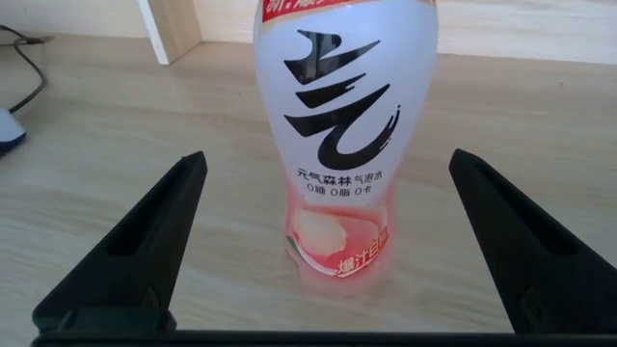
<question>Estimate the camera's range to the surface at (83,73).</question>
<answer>48.1 cm</answer>
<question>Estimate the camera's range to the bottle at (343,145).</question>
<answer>11.0 cm</answer>
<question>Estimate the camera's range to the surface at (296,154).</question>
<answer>12.0 cm</answer>
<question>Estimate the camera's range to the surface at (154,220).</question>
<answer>8.6 cm</answer>
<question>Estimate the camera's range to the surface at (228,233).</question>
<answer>24.5 cm</answer>
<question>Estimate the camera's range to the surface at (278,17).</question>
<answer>9.1 cm</answer>
